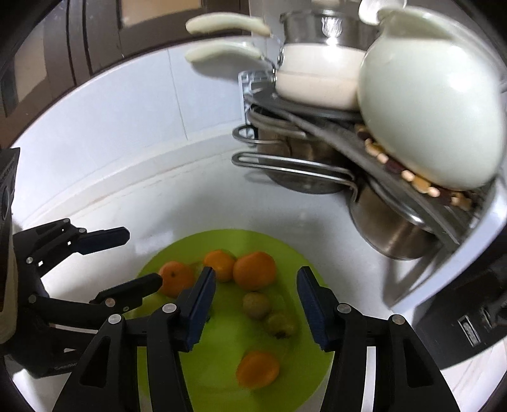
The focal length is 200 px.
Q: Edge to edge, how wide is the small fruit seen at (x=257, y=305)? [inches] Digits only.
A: 1.0
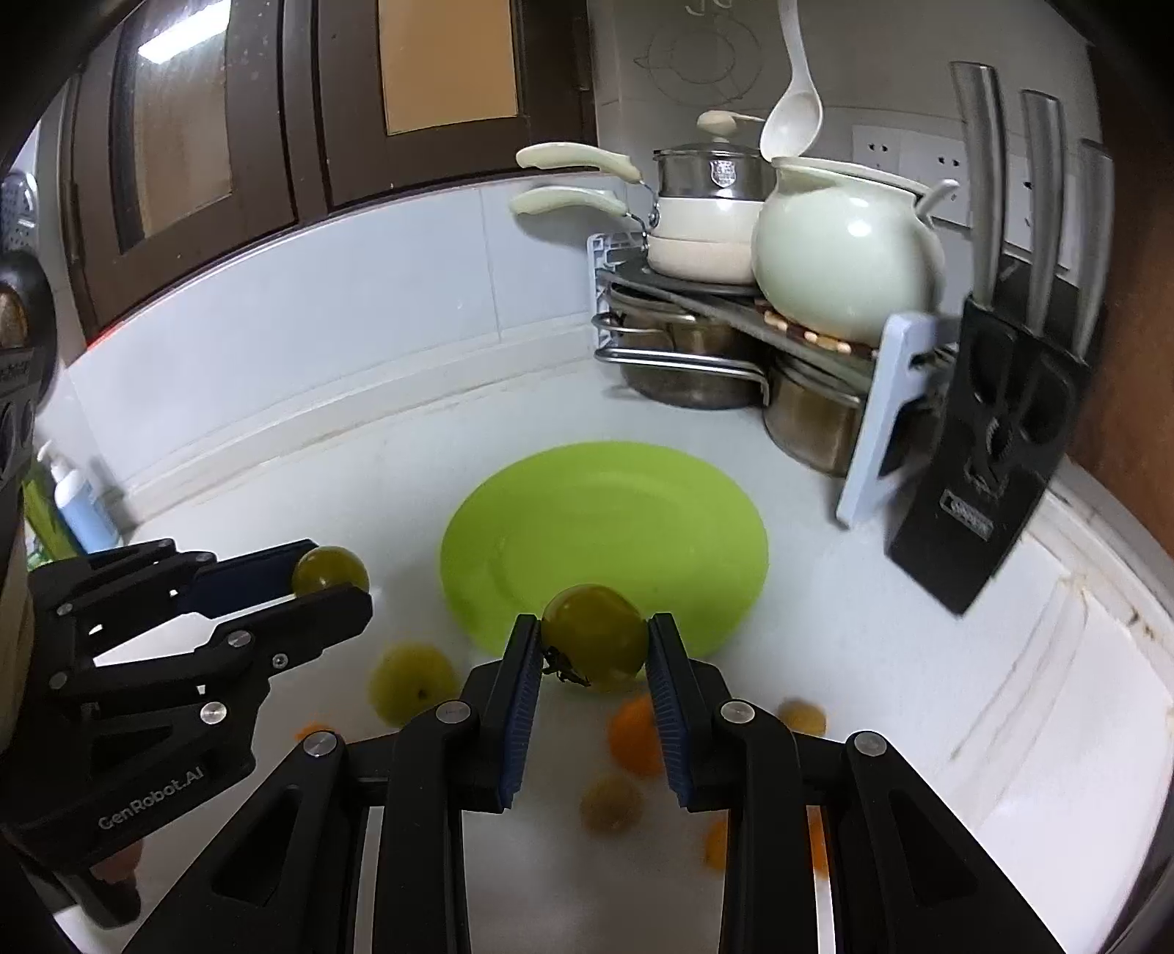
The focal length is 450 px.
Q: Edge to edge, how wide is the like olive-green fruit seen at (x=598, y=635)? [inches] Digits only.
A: 1.1
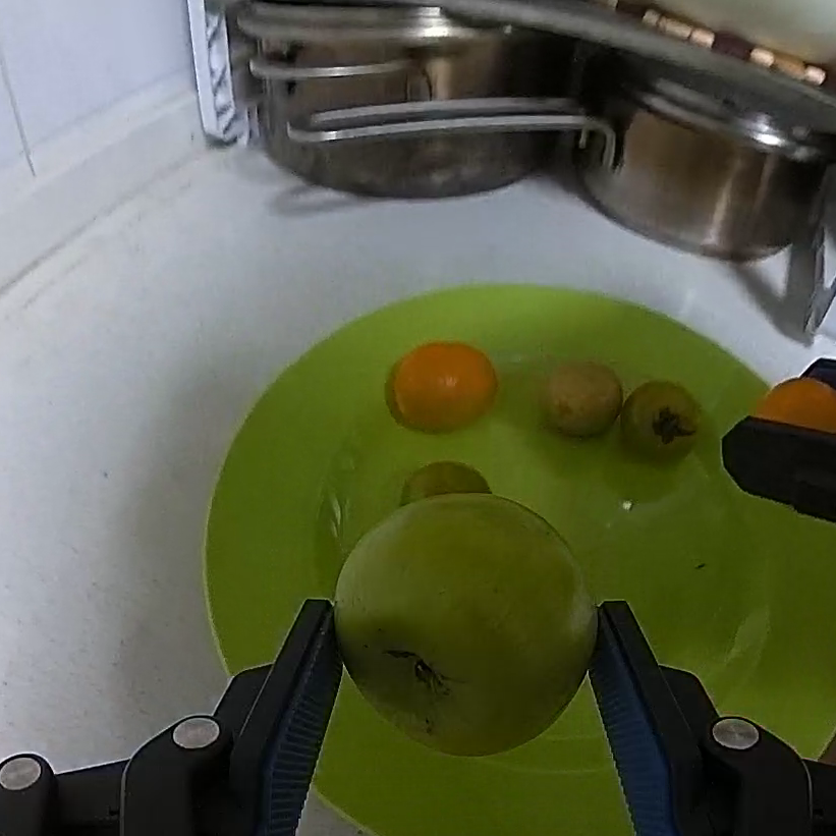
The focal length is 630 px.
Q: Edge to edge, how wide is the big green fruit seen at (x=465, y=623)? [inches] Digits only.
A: 1.8
